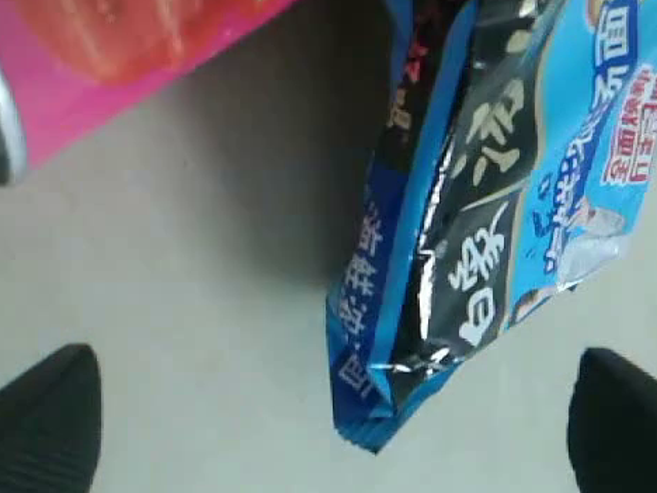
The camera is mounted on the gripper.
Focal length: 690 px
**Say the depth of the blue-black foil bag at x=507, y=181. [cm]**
16.6 centimetres

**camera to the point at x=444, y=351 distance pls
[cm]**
17.8 centimetres

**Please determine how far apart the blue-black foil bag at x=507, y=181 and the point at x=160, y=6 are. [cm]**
9.6 centimetres

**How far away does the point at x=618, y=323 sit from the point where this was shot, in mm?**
323 millimetres

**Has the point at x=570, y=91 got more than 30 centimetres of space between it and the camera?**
no

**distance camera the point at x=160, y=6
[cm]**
10.2 centimetres

